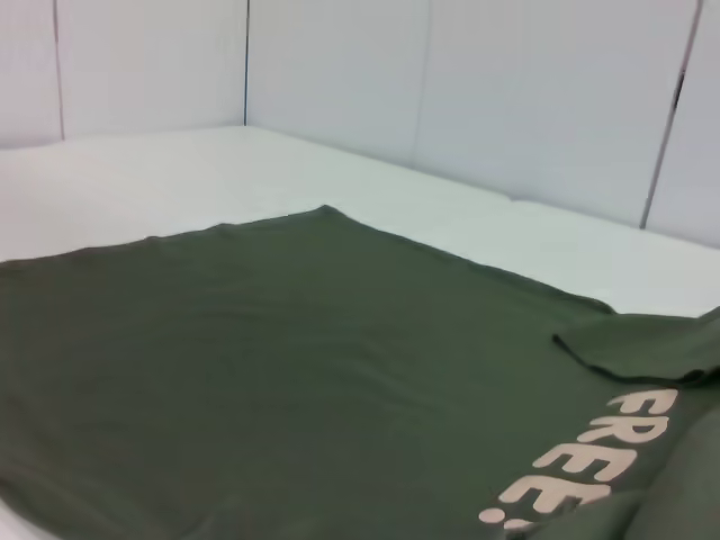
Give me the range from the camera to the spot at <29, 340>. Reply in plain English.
The z-distance from the camera to the spot at <29, 340> is 496 mm.

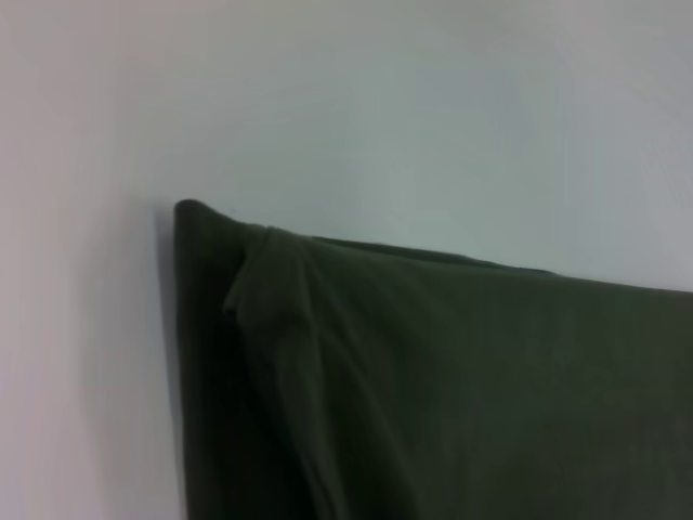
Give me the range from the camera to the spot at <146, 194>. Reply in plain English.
The z-distance from the camera to the spot at <146, 194> is 217 mm.

